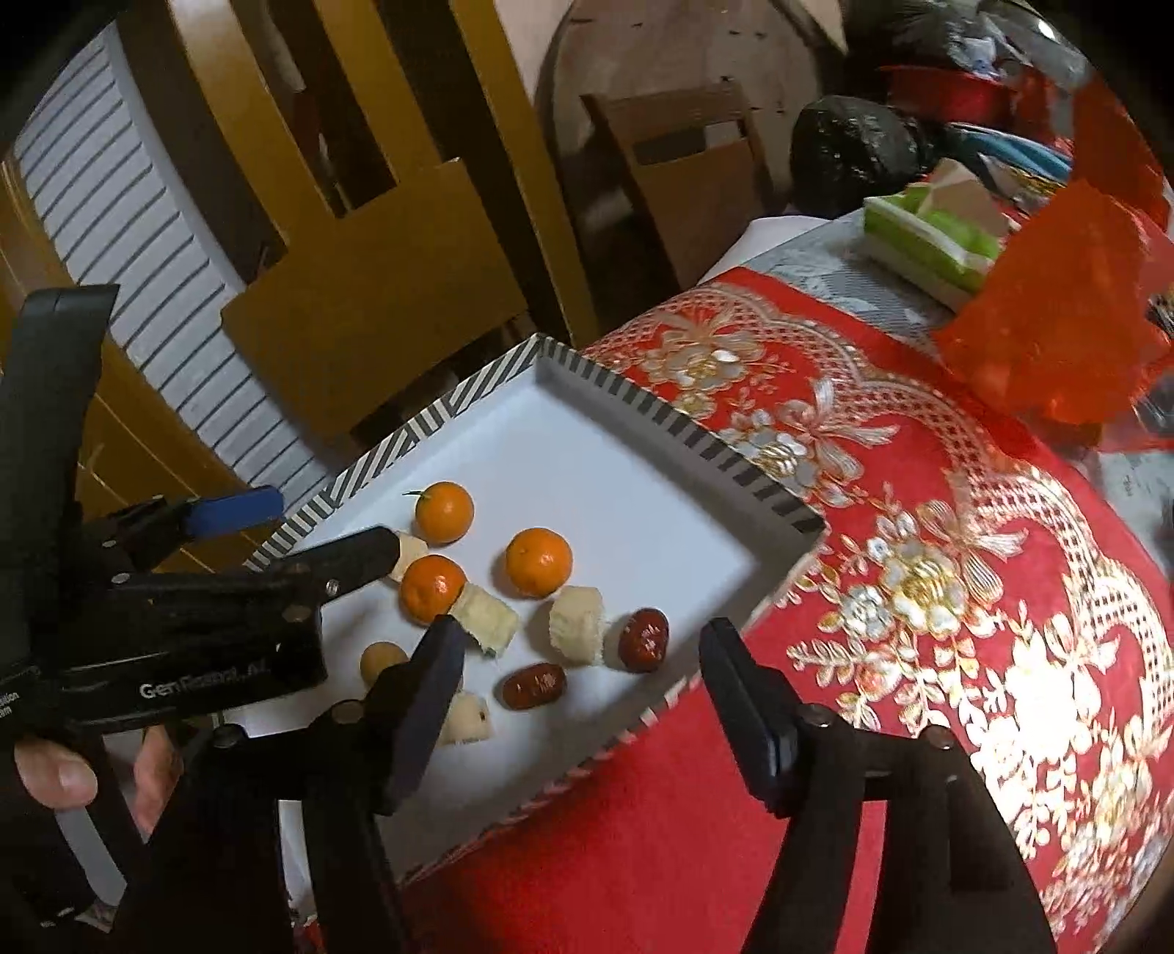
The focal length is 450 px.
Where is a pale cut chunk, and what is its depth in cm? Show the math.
Position in the image: (577, 614)
Edge pixels: (576, 586), (576, 662)
Apparent span = 662 - 586 = 76 px
Physical span ≈ 3.2 cm
Depth = focal length · physical span / apparent span = 450 · 3.2 / 76 = 18.9 cm
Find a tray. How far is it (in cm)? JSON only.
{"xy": [666, 518], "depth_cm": 22.5}
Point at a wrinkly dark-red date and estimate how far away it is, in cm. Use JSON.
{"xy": [540, 684], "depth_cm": 18.0}
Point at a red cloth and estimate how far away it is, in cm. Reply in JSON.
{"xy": [654, 856], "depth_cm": 13.9}
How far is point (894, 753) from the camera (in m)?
0.064
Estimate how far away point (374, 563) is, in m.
0.139
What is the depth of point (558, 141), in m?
0.573
